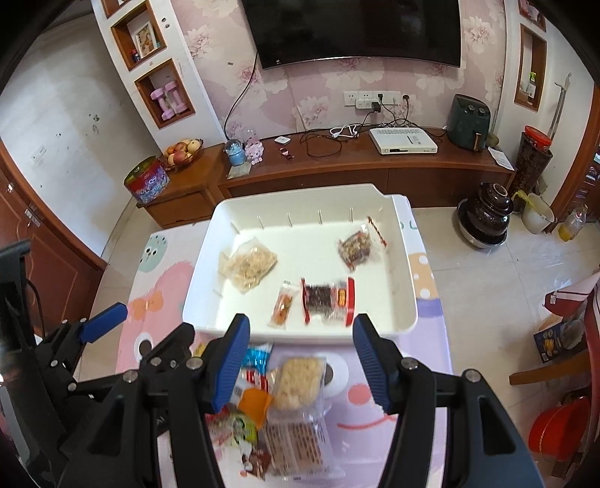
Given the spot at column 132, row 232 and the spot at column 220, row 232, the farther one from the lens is the spot at column 132, row 232.
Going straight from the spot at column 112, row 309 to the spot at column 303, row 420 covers 24.2 cm.
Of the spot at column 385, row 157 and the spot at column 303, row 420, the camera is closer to the spot at column 303, row 420.
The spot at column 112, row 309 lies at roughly 15.0 cm from the camera.
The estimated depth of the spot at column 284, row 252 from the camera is 42.0 cm.
